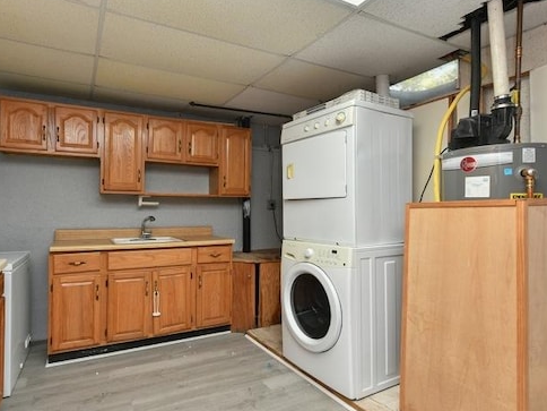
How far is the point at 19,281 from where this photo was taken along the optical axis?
84.8 inches

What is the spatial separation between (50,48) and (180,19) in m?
0.98

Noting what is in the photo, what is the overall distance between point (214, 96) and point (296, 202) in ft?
4.62

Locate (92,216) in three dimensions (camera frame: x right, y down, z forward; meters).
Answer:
(-1.82, 0.11, 3.09)

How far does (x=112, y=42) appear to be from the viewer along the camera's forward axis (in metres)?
2.06

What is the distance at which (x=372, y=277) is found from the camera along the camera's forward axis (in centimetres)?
211

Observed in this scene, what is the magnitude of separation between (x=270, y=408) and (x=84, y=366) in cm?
150

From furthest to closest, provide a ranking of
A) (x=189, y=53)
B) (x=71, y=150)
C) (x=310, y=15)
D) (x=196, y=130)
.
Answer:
(x=196, y=130), (x=71, y=150), (x=189, y=53), (x=310, y=15)

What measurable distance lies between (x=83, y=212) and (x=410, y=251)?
289cm

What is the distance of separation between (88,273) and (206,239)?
3.77 ft

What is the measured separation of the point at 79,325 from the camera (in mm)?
2458

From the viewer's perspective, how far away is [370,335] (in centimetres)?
209

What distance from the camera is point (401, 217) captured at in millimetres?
2290

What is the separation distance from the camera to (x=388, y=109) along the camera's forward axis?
222 cm

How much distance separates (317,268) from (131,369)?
1.60 meters

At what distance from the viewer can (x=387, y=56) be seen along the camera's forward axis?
95.9 inches

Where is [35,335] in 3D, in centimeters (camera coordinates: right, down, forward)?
(-222, 121, 279)

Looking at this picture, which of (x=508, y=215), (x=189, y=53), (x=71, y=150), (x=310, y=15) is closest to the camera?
(x=508, y=215)

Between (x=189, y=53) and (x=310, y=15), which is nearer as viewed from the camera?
(x=310, y=15)

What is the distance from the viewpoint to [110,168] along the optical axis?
2902 mm

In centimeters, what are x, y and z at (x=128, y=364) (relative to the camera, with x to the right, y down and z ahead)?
(-115, 125, 243)

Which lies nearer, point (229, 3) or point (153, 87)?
point (229, 3)

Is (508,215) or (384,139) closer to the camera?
(508,215)
